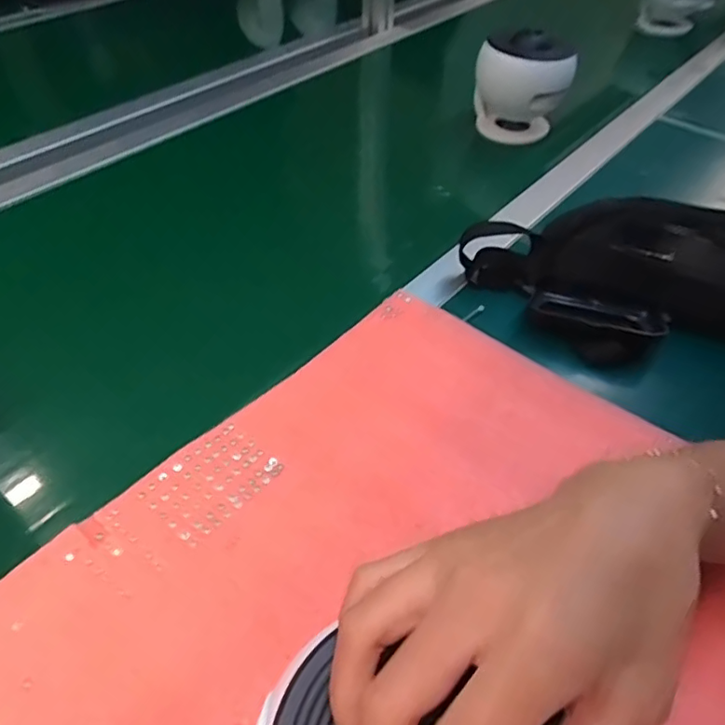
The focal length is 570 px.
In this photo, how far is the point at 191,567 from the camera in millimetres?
339

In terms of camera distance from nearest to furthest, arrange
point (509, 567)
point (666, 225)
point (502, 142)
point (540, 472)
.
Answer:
point (509, 567), point (540, 472), point (666, 225), point (502, 142)

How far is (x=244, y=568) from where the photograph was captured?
0.337m

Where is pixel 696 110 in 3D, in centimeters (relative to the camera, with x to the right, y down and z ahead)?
(44.2, -33.4, 75.4)

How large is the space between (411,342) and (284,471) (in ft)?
0.489

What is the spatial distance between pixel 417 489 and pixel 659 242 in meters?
0.306

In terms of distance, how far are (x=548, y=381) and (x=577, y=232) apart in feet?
0.474

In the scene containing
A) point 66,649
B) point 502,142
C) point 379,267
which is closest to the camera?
point 66,649

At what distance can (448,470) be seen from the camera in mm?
390

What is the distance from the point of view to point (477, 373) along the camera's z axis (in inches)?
17.39

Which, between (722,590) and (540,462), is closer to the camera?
(722,590)

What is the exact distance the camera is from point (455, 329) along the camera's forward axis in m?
0.466

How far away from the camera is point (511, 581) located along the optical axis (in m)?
0.169

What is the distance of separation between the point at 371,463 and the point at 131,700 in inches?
7.50

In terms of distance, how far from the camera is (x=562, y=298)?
50.0 centimetres

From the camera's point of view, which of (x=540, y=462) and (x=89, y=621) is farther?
(x=540, y=462)

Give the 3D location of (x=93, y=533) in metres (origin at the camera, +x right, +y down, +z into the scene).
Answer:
(-0.166, 0.106, 0.352)

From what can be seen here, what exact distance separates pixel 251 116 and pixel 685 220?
80.5cm

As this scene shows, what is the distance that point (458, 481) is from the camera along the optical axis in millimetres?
382

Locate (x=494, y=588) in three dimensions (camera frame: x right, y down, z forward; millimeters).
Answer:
(39, 67, 168)

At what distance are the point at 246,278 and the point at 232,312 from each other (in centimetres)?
9.9

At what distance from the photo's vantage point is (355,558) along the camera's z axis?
340 millimetres

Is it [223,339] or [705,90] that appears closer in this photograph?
[705,90]
